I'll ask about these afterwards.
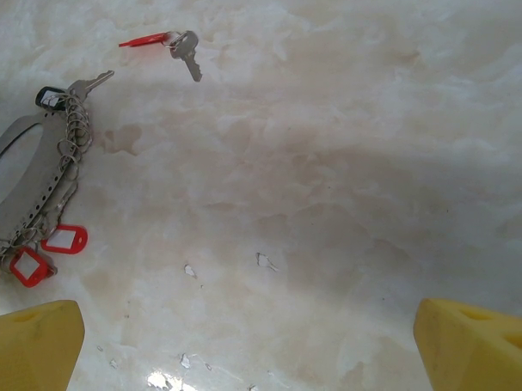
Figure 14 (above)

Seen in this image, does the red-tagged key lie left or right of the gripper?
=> left
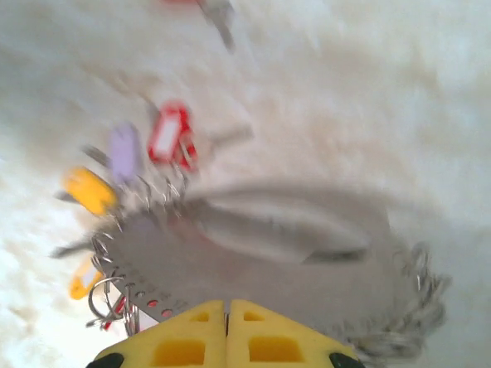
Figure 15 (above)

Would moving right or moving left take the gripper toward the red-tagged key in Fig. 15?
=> left
